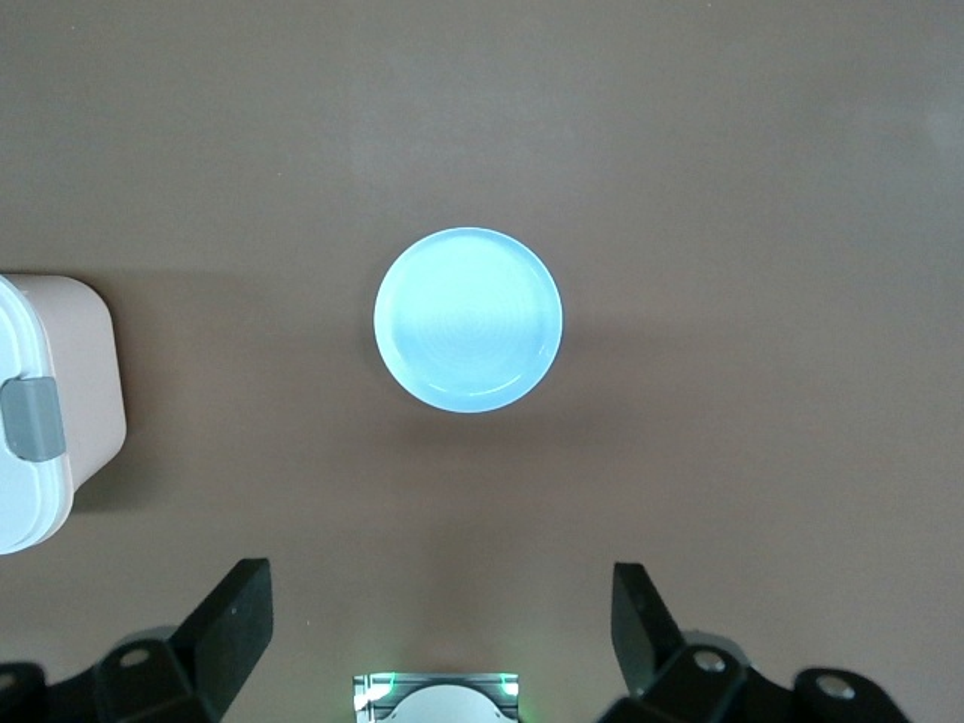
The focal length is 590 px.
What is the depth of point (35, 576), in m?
0.651
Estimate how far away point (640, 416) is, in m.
0.622
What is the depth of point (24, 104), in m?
0.529
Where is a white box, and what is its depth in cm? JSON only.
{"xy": [62, 405], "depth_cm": 46.3}
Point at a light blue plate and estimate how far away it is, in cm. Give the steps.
Pixel: (467, 305)
Edges: (427, 237), (509, 402)
Span in the image = sqrt((509 - 427)**2 + (402 - 237)**2) = 184 px
True span ~ 18.4 cm
Distance = focal length * true span / span in the image = 590 * 18.4 / 184 = 59.0 cm
